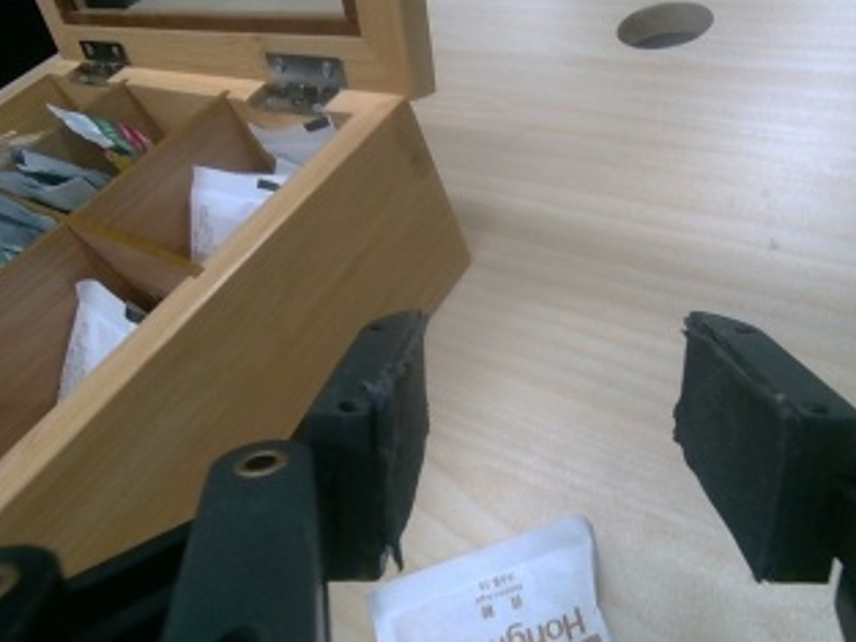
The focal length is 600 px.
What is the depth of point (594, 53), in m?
0.32
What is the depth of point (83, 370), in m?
0.18
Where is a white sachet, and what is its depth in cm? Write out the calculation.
Pixel: (510, 594)
Edge pixels: (403, 579), (594, 579)
Size in pixels = 594 - 403 = 191 px
Real size ~ 5.1 cm
Depth = focal length * real size / size in pixels = 600 * 5.1 / 191 = 16.0 cm
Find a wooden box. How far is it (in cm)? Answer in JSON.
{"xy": [72, 476], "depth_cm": 12.8}
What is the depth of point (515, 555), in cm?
15.5
